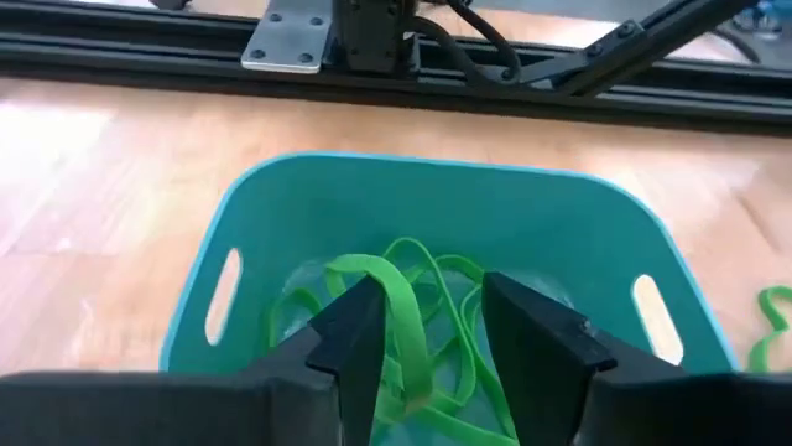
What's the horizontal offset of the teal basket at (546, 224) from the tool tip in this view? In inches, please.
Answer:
2.0 inches to the right.
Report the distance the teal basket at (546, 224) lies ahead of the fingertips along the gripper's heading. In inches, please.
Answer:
2.5 inches.
